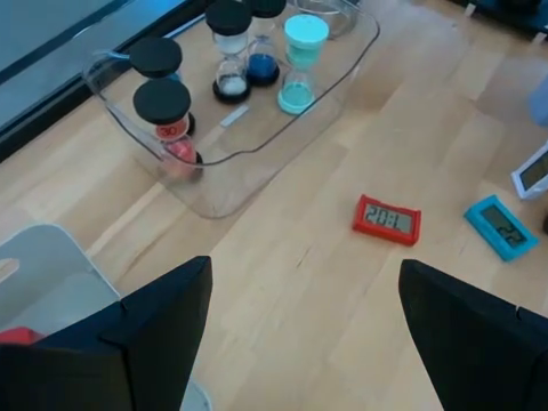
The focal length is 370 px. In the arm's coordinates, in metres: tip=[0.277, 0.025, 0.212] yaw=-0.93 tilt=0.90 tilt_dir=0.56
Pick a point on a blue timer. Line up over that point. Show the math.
Blue timer: pixel (508, 235)
Going straight down, the gripper lands at: (255, 377)
Offset right in the picture ≈ 0.246 m
Offset up in the picture ≈ 0.127 m
Picture right, in the arm's axes = (cos(yaw), sin(yaw)) = (cos(-0.93), sin(-0.93)) = (0.598, -0.802)
Picture up, in the arm's axes = (-sin(yaw), cos(yaw)) = (0.802, 0.598)
Move = offset right × picture right + offset up × picture up = 0.246 × (0.598, -0.802) + 0.127 × (0.802, 0.598) = (0.249, -0.121) m
New position = tip + move = (0.277, 0.025) + (0.249, -0.121) = (0.526, -0.096) m
Length of the move = √(0.249² + (-0.121)²) = 0.277 m
Lined up already (within 0.02 m)? 0.277 ≥ 0.02, so no
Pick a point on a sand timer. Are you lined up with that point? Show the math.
Sand timer: pixel (232, 35)
Going straight down, the gripper lands at: (255, 377)
Offset right in the picture ≈ -0.036 m
Offset up in the picture ≈ 0.294 m
Picture right, in the arm's axes = (cos(yaw), sin(yaw)) = (cos(-0.93), sin(-0.93)) = (0.598, -0.802)
Picture up, in the arm's axes = (-sin(yaw), cos(yaw)) = (0.802, 0.598)
Move = offset right × picture right + offset up × picture up = -0.036 × (0.598, -0.802) + 0.294 × (0.802, 0.598) = (0.214, 0.205) m
New position = tip + move = (0.277, 0.025) + (0.214, 0.205) = (0.491, 0.230) m
Length of the move = √(0.214² + 0.205²) = 0.296 m
Lined up (within 0.02 m)? 0.296 ≥ 0.02, so no
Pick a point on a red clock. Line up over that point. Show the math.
Red clock: pixel (386, 222)
Going straight down, the gripper lands at: (255, 377)
Offset right in the picture ≈ 0.125 m
Offset up in the picture ≈ 0.139 m
Picture right, in the arm's axes = (cos(yaw), sin(yaw)) = (cos(-0.93), sin(-0.93)) = (0.598, -0.802)
Picture up, in the arm's axes = (-sin(yaw), cos(yaw)) = (0.802, 0.598)
Move = offset right × picture right + offset up × picture up = 0.125 × (0.598, -0.802) + 0.139 × (0.802, 0.598) = (0.186, -0.017) m
New position = tip + move = (0.277, 0.025) + (0.186, -0.017) = (0.463, 0.008) m
Length of the move = √(0.186² + (-0.017)²) = 0.187 m
Lined up already (within 0.02 m)? 0.187 ≥ 0.02, so no
